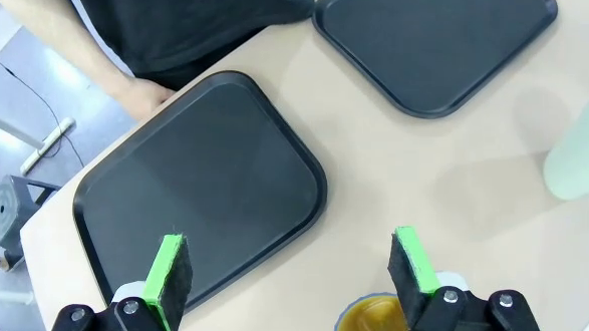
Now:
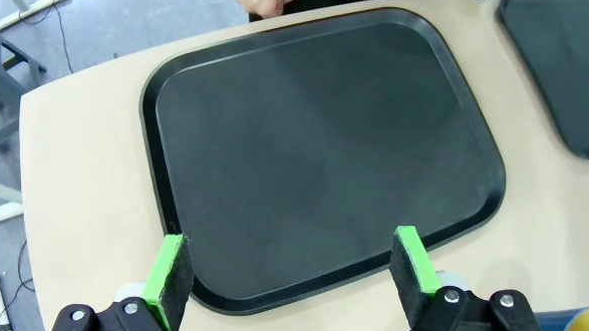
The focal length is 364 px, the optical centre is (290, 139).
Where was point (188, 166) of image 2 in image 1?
[107, 245]
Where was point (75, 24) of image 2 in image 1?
[85, 144]
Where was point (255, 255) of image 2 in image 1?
hidden
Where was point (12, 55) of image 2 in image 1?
[42, 189]
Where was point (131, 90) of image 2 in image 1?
[72, 207]
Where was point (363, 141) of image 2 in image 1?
[204, 193]
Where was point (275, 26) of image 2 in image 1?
[136, 131]
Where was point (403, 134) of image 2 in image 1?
[233, 176]
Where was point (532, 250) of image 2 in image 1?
[385, 235]
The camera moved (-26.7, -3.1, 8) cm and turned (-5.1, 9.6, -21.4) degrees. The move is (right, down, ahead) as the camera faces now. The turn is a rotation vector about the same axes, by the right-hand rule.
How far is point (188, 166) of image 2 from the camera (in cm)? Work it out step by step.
Match in image 1: (107, 245)
Lens distortion: too large to triangulate
Depth: about 33.5 cm
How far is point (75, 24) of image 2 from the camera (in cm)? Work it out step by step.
Match in image 1: (85, 144)
Lens distortion: too large to triangulate
Depth: about 139.4 cm
